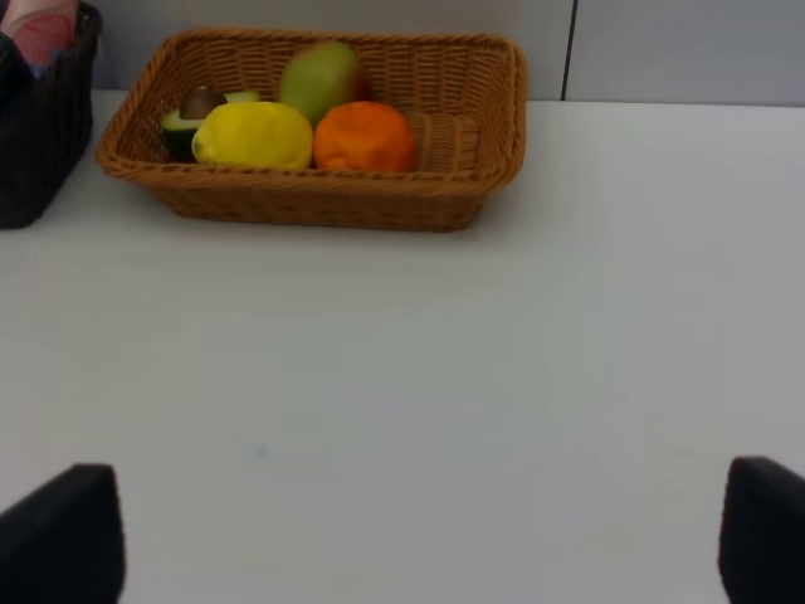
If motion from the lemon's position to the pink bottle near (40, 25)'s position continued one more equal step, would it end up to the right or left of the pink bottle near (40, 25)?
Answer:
left
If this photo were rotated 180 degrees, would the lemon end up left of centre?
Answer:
no
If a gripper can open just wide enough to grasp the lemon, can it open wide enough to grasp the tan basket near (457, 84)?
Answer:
no
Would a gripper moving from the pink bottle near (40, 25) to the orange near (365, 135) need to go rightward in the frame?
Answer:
yes
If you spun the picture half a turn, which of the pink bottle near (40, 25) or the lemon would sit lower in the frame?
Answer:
the pink bottle
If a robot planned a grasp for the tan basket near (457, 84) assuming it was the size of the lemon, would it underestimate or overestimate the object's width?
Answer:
underestimate
